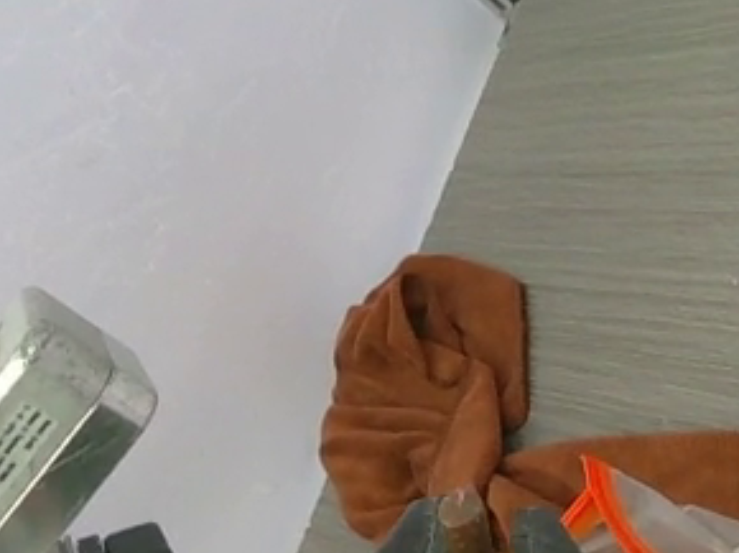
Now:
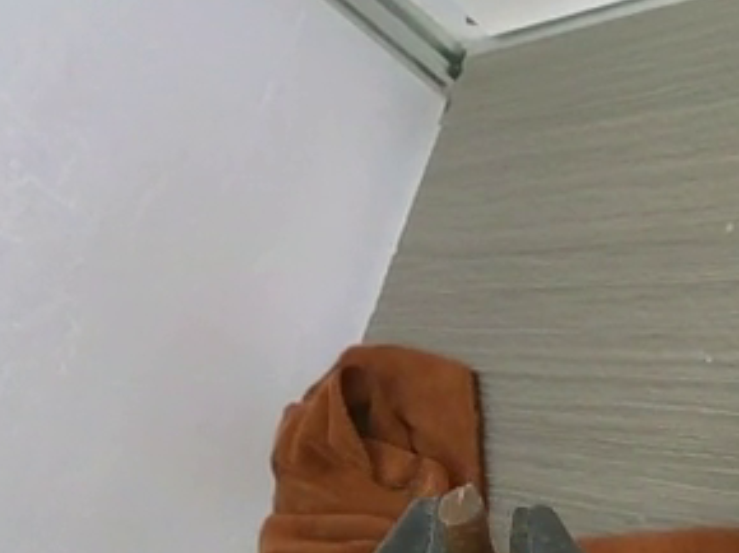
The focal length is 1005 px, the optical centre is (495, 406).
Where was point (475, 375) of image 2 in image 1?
[522, 287]
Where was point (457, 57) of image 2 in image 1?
out of view
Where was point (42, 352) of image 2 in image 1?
[131, 250]
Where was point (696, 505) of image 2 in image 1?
[715, 411]
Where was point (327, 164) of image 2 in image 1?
[390, 82]
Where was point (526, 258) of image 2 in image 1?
[574, 181]
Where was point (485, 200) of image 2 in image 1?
[538, 124]
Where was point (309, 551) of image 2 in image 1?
[367, 439]
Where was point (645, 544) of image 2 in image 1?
[668, 443]
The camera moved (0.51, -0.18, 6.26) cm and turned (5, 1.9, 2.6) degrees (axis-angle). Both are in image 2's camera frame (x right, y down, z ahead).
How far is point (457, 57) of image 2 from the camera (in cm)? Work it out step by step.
In image 1: out of view, so can't triangulate
Depth ≈ 78.0 cm
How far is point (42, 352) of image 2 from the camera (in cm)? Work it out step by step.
In image 1: (131, 250)
Lens distortion: small
With the camera's turn undone = (131, 250) rotated by (-5, -1.9, -2.6) degrees = (92, 355)
Parallax in x = 92 − 42 = 50 px
Pixels from centre = 92 − 495 = -403 px
Depth = (focal length × move right − pixels from centre × move ahead) ÷ parallax = (1005 × 0.51 − (-403) × 6.26) ÷ 50 = (512.55 − (-2522.78)) ÷ 50 = 3035.33 ÷ 50 = 60.7 cm
